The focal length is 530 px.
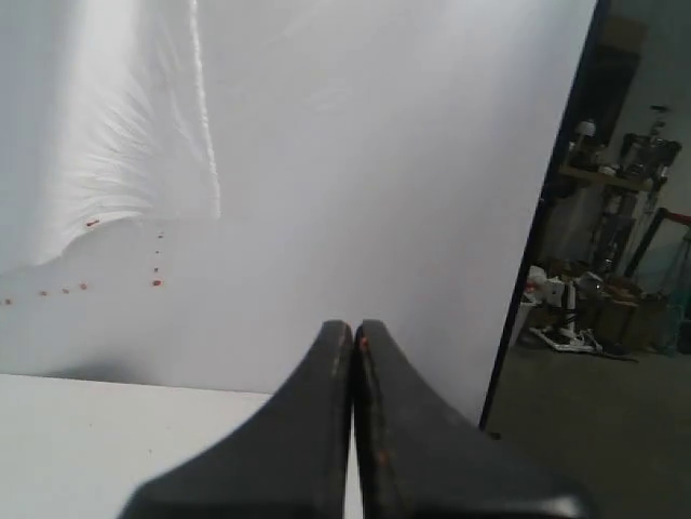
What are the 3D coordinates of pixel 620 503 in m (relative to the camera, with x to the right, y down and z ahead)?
(0.974, 0.941, 1.894)

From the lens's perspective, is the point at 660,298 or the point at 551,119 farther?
the point at 660,298

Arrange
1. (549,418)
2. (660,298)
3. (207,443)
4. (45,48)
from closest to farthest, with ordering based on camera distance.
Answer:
(45,48)
(207,443)
(549,418)
(660,298)

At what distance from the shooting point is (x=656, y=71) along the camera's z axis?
275.0 centimetres

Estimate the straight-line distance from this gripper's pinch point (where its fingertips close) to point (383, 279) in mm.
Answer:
577

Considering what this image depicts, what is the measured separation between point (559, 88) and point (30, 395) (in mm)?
712

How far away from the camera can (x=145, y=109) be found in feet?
1.88

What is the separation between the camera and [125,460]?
1.840 ft

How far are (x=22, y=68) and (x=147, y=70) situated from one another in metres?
0.12

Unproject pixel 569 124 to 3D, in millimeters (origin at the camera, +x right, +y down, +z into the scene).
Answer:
(272, -134, 646)

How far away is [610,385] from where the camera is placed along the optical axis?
9.014 ft

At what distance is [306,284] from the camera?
685 millimetres

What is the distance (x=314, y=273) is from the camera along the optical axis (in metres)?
0.68

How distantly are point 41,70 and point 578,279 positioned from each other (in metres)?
3.00

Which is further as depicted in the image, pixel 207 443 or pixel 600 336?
pixel 600 336

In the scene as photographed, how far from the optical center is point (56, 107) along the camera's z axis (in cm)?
53.9

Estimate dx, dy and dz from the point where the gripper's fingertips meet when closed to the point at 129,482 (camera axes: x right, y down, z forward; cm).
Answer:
(-21.5, 21.0, 41.3)

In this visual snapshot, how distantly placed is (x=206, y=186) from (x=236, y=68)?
0.14m

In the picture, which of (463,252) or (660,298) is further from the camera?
(660,298)

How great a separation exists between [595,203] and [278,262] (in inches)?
110.27

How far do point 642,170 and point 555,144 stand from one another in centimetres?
263.3

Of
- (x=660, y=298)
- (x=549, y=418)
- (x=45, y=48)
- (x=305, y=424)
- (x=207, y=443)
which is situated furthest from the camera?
(x=660, y=298)

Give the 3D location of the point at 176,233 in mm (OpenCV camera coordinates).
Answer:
(-202, -4, 643)

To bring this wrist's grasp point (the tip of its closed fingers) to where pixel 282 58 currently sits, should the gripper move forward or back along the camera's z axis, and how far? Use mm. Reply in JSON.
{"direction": "forward", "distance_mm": 466}

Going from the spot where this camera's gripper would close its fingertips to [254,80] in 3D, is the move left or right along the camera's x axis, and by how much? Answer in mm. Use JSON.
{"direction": "left", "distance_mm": 101}

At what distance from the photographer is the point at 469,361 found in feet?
2.46

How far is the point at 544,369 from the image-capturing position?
2793 mm
